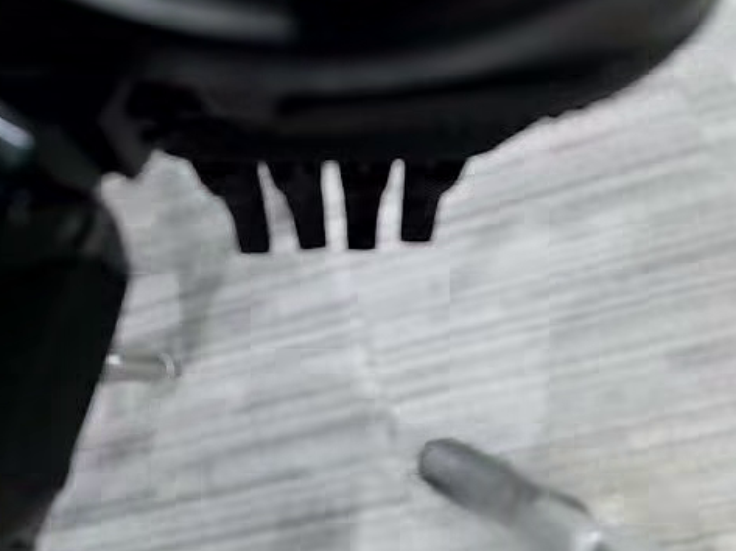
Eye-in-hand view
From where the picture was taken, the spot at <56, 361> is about 0.072 m away.
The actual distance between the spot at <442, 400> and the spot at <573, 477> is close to 0.176 m.
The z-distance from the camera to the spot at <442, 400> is 0.628 m.
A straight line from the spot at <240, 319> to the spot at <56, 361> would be 0.630 m long.
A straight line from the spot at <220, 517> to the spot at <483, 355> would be 0.418 m long.
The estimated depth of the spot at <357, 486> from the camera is 0.625 m.
